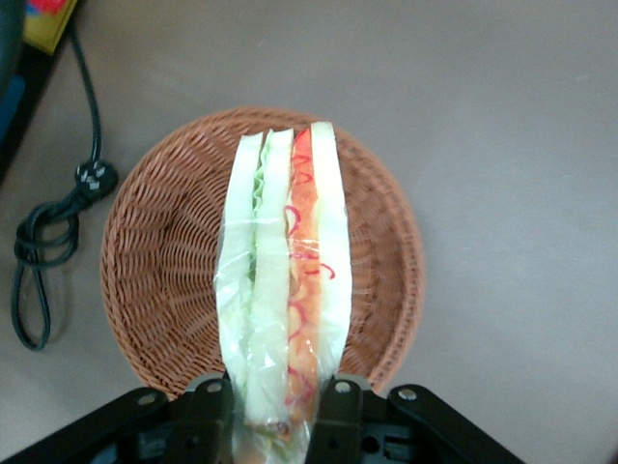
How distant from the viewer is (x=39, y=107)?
0.40 m

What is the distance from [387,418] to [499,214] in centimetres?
29.8

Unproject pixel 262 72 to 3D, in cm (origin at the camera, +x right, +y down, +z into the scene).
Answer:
(-4.9, -16.4, 37.0)

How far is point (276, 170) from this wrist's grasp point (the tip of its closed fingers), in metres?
0.08

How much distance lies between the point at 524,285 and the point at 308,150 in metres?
0.28

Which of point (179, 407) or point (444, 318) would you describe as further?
point (444, 318)

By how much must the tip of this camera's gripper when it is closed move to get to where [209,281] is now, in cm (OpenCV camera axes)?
(-9.1, -0.8, 21.2)

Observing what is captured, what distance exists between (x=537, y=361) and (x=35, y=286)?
0.53 meters

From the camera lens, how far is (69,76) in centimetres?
39.5

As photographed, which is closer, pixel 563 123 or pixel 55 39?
pixel 563 123

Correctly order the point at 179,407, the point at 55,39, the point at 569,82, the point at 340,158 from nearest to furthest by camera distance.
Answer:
1. the point at 179,407
2. the point at 340,158
3. the point at 569,82
4. the point at 55,39

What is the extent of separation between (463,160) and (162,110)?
30.5cm

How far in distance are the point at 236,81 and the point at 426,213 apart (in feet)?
0.75

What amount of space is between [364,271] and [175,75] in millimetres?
274

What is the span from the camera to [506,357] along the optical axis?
0.36 m

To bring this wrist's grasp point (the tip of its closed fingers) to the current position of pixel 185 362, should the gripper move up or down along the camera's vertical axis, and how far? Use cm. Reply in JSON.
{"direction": "down", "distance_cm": 7.2}

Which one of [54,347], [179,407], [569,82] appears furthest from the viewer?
[54,347]

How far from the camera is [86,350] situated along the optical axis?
1.359 ft

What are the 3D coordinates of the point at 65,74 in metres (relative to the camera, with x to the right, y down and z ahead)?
(-0.262, -0.172, 0.395)

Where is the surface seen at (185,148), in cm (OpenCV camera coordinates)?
(-11.3, -7.9, 33.5)

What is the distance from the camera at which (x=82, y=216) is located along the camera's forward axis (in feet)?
1.32

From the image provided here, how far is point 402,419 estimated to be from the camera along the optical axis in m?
0.10

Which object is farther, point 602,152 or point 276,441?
point 602,152

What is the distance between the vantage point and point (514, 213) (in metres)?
0.35

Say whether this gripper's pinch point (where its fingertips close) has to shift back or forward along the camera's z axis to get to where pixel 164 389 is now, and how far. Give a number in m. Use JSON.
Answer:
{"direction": "forward", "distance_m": 0.183}

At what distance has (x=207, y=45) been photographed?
0.38 m

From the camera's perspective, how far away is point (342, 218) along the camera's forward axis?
0.502 ft
